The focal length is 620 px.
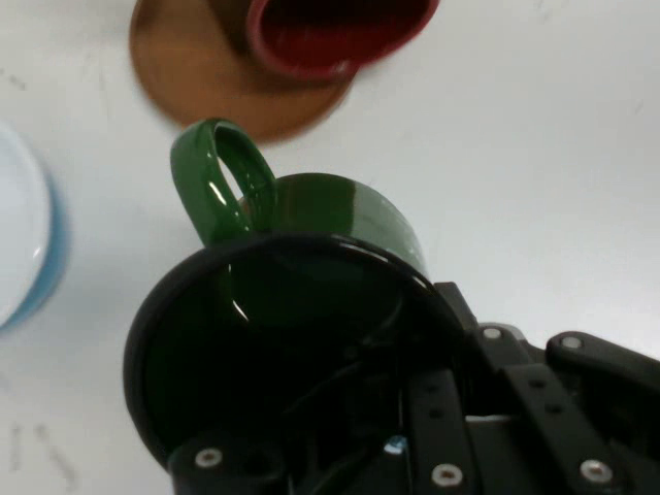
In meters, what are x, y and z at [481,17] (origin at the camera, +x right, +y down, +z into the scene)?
(0.098, -0.150, 0.410)

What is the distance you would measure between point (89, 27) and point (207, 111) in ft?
0.376

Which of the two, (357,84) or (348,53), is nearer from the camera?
(348,53)

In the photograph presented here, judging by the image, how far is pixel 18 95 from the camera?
0.424 metres

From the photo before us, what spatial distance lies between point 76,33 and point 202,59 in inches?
3.93

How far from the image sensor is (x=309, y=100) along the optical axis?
0.391 meters

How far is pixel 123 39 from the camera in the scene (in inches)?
16.77

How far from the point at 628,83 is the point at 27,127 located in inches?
15.38

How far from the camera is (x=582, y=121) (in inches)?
15.52

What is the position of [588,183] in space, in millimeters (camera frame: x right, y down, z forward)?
(159, -39, 388)

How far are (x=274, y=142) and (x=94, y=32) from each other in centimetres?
14.9

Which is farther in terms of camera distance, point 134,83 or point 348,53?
point 134,83

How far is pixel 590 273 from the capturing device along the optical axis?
0.380 metres

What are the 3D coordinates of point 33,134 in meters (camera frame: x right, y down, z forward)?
(-0.198, -0.075, 0.419)

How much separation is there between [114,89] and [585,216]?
0.315m

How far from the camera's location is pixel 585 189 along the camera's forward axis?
1.272 ft

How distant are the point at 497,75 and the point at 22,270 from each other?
32.3 centimetres

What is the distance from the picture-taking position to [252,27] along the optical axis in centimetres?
30.5

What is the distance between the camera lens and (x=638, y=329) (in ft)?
1.225

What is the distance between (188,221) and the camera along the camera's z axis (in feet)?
1.322
